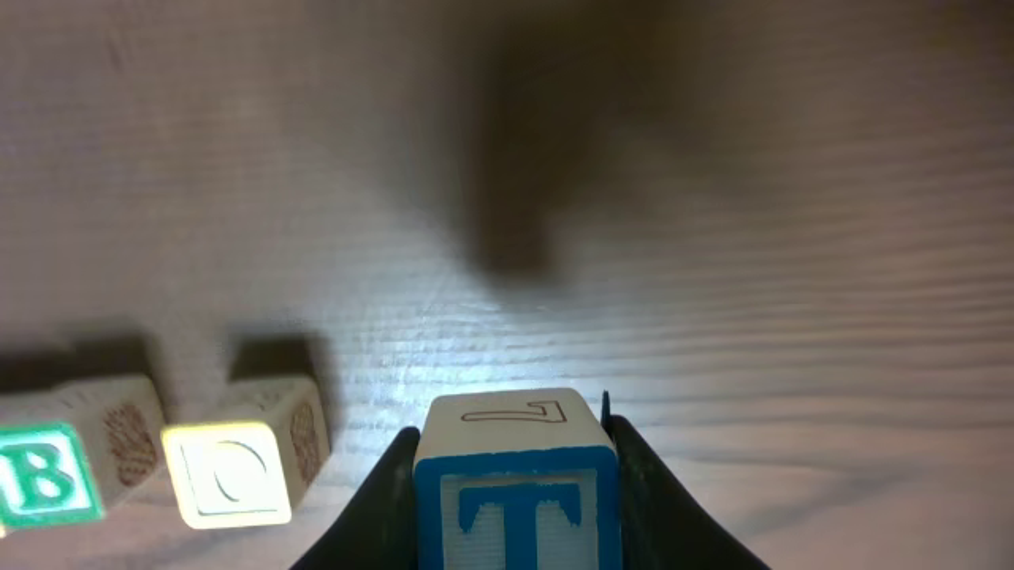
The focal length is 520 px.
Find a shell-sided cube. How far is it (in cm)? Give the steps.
Location: (515, 477)
Edge pixels: (414, 479), (617, 479)
Apparent size = 617 - 414 = 203 px
Actual size ~ 3.0 cm
Depth = focal length * actual size / apparent size = 520 * 3.0 / 203 = 7.7 cm
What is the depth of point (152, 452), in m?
0.157
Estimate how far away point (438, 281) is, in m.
0.152
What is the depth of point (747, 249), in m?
0.147
